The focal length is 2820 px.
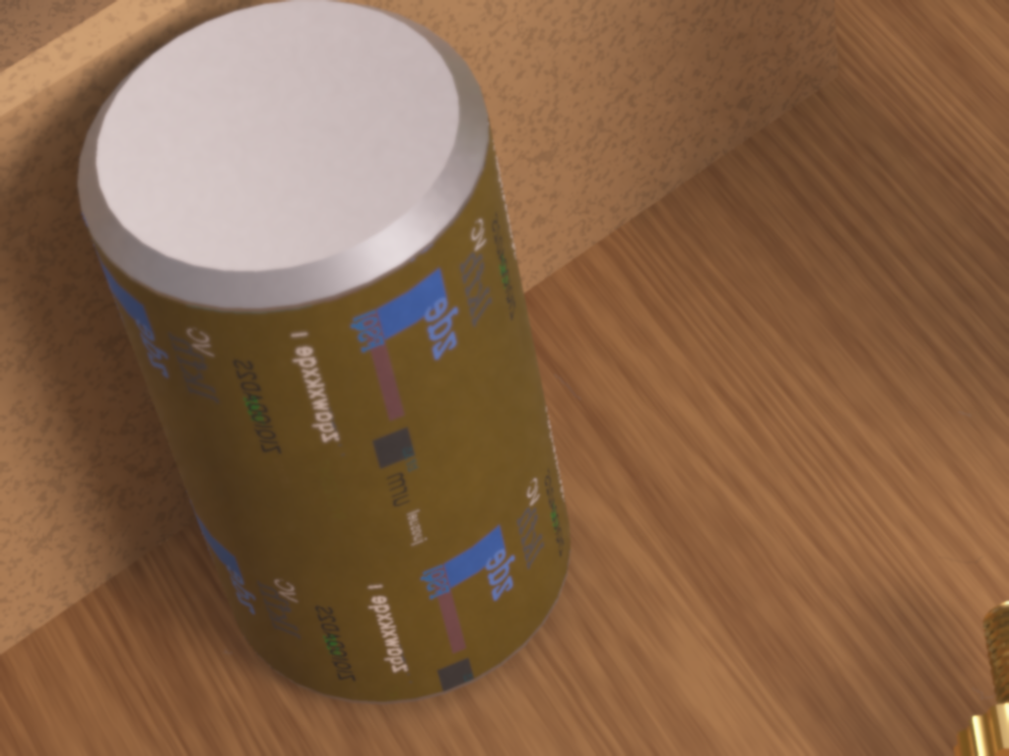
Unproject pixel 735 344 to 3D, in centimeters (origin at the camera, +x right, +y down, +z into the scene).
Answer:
(4.6, -0.7, 56.2)

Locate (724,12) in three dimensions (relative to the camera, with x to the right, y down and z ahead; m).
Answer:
(0.044, -0.073, 0.564)

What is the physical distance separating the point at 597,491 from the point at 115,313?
0.102m

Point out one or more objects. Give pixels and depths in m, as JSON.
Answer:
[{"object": "can", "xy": [336, 342], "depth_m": 0.435}]

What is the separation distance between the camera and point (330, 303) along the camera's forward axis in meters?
0.428

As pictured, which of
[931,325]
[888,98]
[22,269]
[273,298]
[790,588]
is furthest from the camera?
[888,98]

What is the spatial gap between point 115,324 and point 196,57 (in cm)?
6.7

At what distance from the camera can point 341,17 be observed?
1.503 feet

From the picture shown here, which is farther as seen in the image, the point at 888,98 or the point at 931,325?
the point at 888,98

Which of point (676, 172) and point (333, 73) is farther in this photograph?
point (676, 172)

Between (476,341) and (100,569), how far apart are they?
0.122 meters

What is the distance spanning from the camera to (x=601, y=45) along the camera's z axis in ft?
1.790

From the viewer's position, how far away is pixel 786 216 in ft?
1.905

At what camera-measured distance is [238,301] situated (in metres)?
0.427

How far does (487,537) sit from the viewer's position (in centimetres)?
48.9

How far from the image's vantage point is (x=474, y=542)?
19.18 inches

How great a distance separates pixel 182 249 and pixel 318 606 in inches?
3.42

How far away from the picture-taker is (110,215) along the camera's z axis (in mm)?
438
